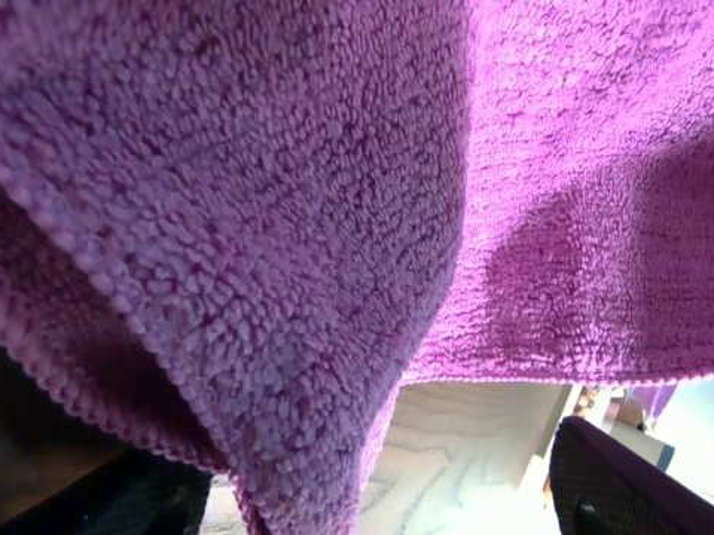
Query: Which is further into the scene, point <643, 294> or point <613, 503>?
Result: Point <643, 294> is farther.
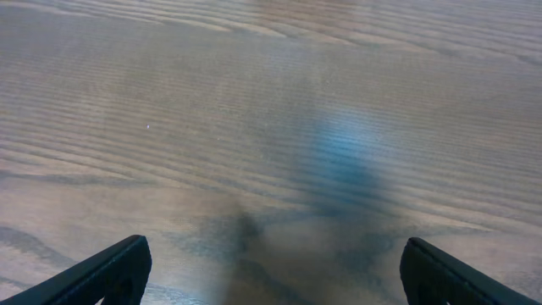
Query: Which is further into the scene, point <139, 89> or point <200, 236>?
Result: Point <139, 89> is farther.
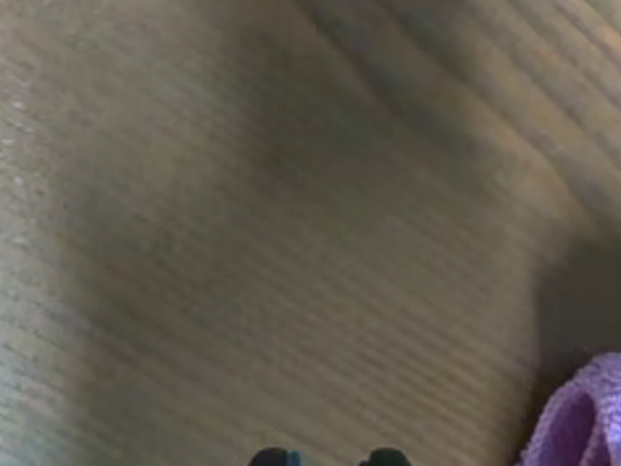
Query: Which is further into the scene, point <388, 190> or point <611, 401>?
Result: Point <388, 190> is farther.
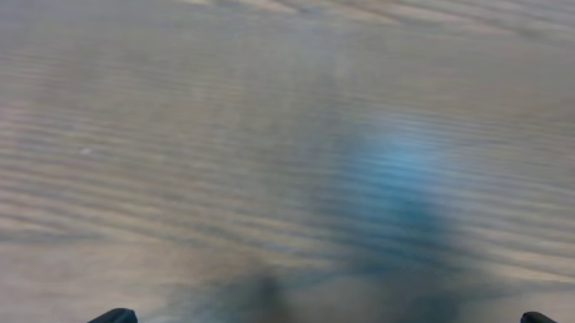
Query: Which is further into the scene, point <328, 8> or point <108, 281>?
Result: Point <328, 8> is farther.
